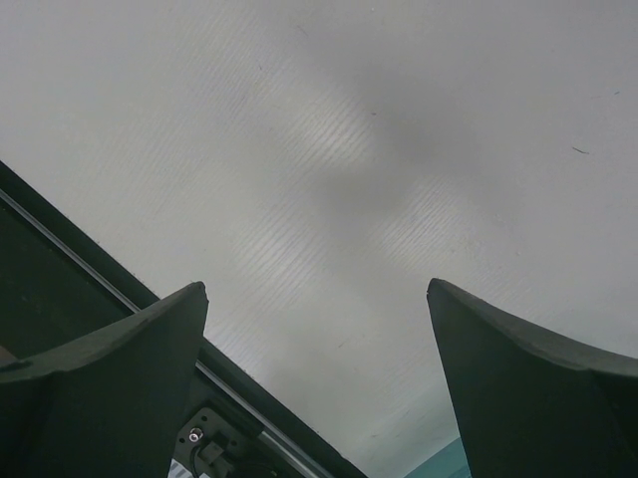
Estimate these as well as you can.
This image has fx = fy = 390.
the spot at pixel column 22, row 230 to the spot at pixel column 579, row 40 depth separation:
0.09 m
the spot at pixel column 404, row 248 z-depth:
0.33 m
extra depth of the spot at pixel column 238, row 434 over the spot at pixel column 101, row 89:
0.08 m
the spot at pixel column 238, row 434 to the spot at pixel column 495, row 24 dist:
0.43 m
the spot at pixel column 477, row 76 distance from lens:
0.29 m
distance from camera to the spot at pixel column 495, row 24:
0.28 m
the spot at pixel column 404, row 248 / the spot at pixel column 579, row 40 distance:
0.20 m
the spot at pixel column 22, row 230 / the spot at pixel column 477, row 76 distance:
0.43 m
